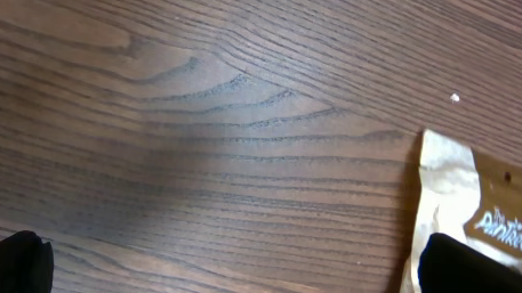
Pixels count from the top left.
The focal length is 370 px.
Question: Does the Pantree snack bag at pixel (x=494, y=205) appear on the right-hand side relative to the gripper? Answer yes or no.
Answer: Yes

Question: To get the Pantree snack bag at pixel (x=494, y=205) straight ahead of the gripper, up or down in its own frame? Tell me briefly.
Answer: The gripper should go down.

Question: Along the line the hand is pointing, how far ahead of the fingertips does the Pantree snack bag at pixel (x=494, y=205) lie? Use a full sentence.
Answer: In the gripper's forward direction, the gap from the tips to the Pantree snack bag at pixel (x=494, y=205) measures 14.5 cm.

